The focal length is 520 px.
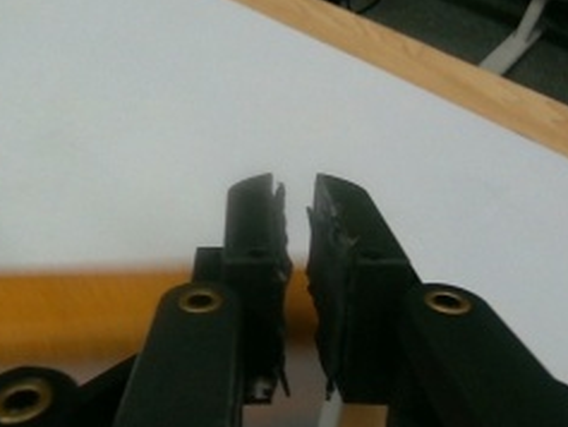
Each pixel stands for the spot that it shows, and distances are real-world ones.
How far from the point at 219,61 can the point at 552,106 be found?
0.263m

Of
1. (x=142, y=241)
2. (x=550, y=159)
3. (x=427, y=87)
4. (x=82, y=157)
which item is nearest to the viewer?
(x=142, y=241)

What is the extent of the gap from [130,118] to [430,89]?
0.770ft

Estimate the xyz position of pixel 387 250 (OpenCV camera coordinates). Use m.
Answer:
(0.015, 0.005, 0.079)

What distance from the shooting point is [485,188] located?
0.328 metres

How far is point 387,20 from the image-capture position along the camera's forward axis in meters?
1.660

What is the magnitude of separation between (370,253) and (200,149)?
25.7cm

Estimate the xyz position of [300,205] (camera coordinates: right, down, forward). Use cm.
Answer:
(0.9, -0.5, 30.2)

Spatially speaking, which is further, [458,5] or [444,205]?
[458,5]

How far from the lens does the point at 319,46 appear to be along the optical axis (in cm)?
41.2

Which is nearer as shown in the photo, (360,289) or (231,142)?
(360,289)

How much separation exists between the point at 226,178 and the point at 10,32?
0.228 meters

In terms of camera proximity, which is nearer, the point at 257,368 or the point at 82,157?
the point at 257,368

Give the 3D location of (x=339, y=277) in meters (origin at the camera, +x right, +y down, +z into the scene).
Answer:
(0.008, 0.010, 0.081)

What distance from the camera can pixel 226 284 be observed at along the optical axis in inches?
3.07

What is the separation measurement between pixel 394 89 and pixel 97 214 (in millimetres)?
229

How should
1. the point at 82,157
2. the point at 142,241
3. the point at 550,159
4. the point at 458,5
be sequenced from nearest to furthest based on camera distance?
the point at 142,241 → the point at 82,157 → the point at 550,159 → the point at 458,5

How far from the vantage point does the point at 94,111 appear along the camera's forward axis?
0.335 m

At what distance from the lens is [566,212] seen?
0.323 m

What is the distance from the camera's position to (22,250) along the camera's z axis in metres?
0.261

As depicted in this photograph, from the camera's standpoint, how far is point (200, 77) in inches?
14.57

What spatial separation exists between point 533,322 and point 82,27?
37.0 centimetres

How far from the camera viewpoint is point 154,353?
0.060m
